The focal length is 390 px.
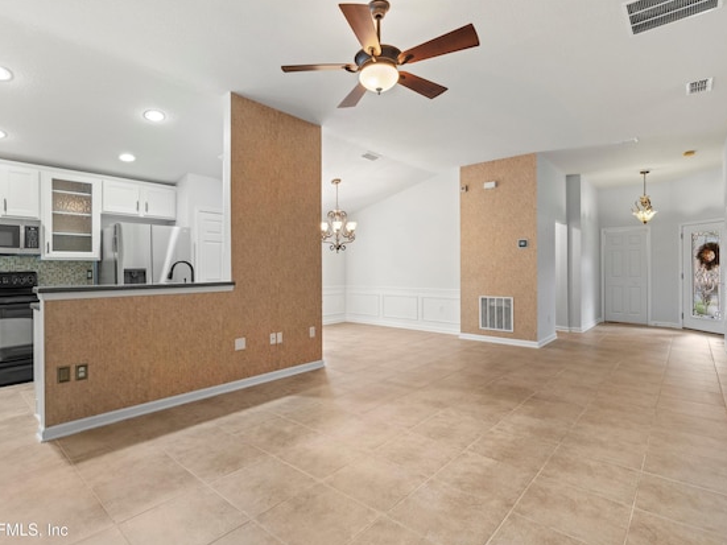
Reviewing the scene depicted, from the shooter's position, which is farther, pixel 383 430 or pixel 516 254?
pixel 516 254

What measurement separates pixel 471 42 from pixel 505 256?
4.41 metres

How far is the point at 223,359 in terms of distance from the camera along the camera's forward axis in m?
3.72

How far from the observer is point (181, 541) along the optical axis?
5.48 ft

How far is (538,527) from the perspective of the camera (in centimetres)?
184

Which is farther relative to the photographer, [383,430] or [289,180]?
[289,180]

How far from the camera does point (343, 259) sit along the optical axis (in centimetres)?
909

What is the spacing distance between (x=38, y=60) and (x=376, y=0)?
263 cm

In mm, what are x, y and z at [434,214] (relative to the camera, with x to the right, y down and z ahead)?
(1327, -1093, 7494)

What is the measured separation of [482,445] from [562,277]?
230 inches

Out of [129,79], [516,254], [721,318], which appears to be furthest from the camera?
[721,318]

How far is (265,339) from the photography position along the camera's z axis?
13.4ft

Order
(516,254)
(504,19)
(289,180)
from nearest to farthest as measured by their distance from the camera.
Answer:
(504,19)
(289,180)
(516,254)

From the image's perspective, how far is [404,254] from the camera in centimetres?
802

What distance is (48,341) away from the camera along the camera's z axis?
2.69 meters

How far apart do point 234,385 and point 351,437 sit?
5.11ft

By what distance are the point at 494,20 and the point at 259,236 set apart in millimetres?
2696

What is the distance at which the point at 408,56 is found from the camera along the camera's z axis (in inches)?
94.6

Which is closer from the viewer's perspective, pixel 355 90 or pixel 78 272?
pixel 355 90

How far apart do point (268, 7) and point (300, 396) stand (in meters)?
3.07

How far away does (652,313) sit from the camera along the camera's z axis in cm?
846

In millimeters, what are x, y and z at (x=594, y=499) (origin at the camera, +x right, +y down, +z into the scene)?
(1178, 1163, 2074)

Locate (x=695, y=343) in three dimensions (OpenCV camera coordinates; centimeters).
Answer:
(524, 113, 649)
